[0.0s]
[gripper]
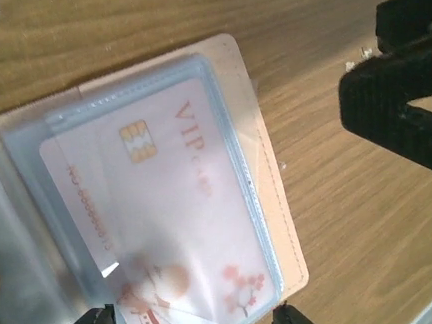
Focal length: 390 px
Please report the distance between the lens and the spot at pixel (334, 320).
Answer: 18.1 centimetres.
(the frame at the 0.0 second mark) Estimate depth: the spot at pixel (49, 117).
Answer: 10.9 centimetres.
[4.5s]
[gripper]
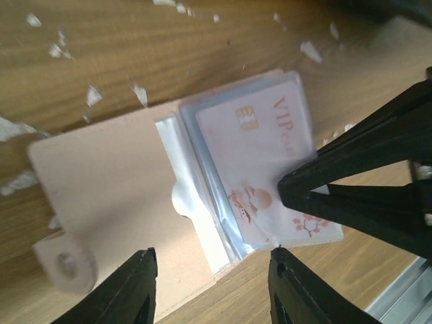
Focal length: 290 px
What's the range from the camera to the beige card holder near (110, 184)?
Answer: 14.0 centimetres.
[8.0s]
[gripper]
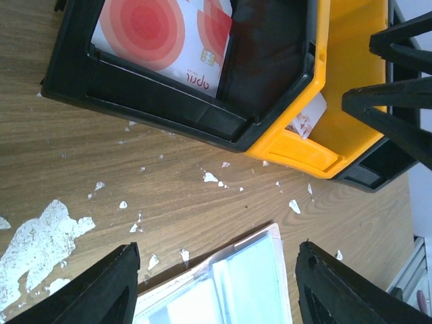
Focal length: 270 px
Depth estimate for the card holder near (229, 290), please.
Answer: 20.0 centimetres.
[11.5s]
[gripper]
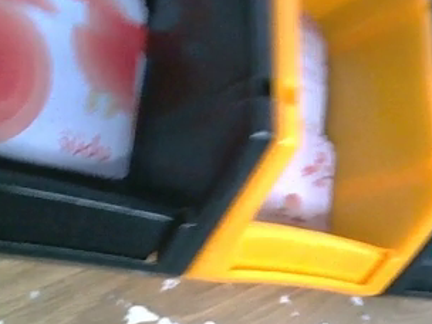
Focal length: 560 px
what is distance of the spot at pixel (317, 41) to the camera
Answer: 32.3 centimetres.
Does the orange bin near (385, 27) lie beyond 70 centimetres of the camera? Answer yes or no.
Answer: No.
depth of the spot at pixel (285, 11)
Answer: 19.9 centimetres.
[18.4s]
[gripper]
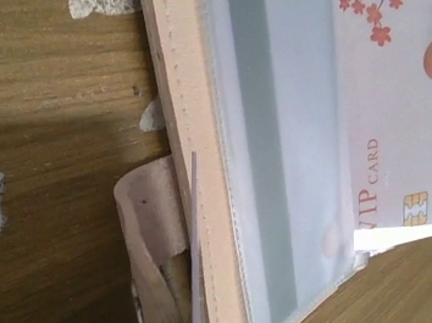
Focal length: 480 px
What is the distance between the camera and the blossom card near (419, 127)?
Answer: 14.8 centimetres.
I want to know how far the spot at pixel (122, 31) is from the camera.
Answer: 9.3 centimetres.
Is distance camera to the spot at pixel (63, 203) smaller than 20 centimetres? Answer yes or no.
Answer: Yes.
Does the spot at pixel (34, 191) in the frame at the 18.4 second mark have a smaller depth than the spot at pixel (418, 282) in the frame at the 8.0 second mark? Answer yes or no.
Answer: Yes.
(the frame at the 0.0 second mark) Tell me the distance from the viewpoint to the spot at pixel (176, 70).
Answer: 12.6 centimetres.
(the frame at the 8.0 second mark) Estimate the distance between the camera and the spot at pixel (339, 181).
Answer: 27.0 centimetres.
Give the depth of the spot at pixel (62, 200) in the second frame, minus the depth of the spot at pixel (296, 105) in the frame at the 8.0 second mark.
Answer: -2.9 centimetres.
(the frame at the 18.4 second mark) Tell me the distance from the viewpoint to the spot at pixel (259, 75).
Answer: 11.5 centimetres.
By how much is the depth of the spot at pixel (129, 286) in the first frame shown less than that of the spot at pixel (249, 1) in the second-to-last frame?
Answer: 7.5 centimetres.
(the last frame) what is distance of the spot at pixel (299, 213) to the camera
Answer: 13.0 centimetres.
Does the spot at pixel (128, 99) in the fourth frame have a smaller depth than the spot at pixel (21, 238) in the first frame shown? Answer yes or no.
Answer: No.
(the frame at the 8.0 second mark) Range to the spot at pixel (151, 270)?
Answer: 16.6 centimetres.
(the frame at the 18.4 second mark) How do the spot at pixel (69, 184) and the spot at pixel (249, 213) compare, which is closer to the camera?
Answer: The spot at pixel (69, 184).
